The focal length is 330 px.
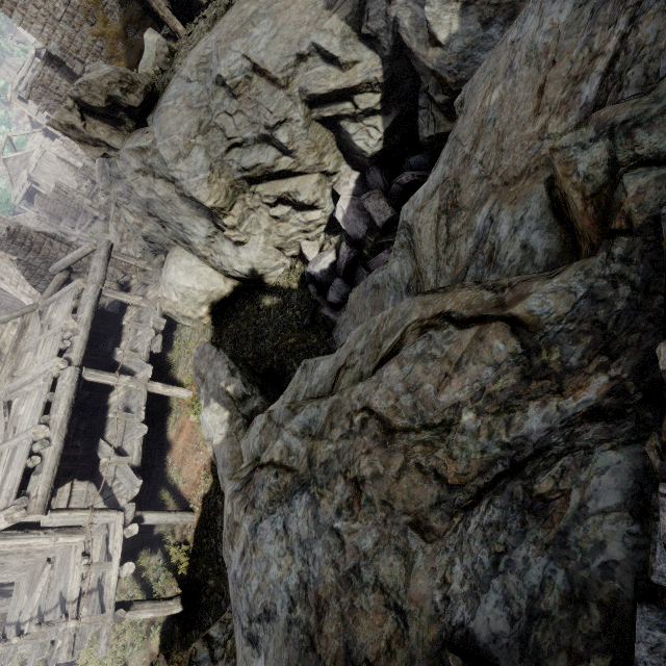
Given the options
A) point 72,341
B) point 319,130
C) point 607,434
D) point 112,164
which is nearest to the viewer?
point 607,434

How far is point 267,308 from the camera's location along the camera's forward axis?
12.5 m

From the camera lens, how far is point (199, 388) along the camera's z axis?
9.59m

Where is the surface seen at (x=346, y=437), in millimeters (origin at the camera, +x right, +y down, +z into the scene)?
(84, 674, 2145)

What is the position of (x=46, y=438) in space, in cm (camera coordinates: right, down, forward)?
(-848, 312, 985)

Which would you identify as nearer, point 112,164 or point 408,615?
point 408,615

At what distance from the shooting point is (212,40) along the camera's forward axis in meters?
9.68

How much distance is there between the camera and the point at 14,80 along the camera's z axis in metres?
39.3

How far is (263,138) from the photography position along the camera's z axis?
9500 mm

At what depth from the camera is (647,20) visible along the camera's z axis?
2.23 metres

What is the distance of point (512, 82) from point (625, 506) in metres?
3.76

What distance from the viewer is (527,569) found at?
1406 millimetres

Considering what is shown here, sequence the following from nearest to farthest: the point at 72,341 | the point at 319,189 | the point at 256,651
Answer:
the point at 256,651, the point at 319,189, the point at 72,341

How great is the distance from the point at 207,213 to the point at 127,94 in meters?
4.18

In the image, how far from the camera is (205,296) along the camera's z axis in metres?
13.9

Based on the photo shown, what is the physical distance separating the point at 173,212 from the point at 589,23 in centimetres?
1290

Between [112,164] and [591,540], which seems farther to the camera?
[112,164]

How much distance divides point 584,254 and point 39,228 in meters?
64.5

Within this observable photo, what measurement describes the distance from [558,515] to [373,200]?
850cm

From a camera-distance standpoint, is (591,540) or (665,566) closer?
(665,566)

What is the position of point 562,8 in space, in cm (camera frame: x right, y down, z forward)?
(201, -284, 292)

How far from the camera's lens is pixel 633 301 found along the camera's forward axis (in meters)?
1.54

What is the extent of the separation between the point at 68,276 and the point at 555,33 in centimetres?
1912
